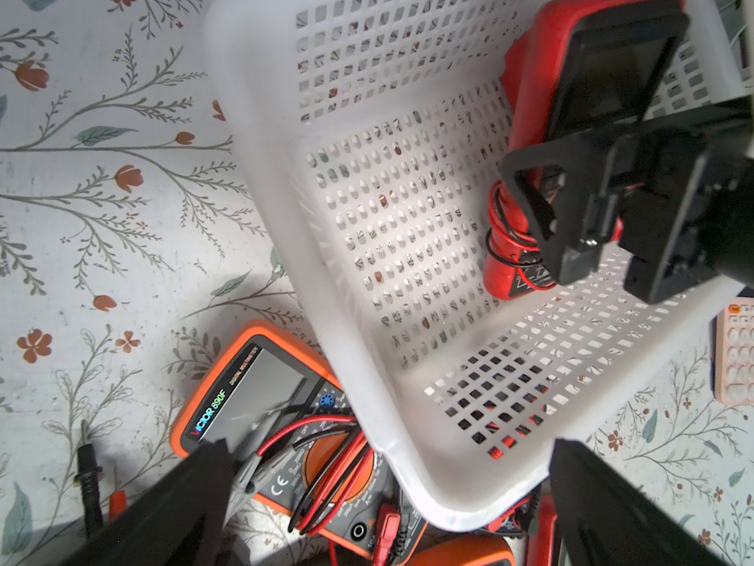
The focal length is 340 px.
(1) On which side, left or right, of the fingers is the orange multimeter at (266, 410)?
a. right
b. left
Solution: b
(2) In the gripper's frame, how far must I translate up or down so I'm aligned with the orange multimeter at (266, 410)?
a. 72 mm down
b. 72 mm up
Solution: a
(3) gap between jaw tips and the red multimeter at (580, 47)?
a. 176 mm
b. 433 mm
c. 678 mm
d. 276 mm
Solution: a
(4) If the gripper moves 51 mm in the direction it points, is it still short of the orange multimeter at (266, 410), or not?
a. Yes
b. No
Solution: a
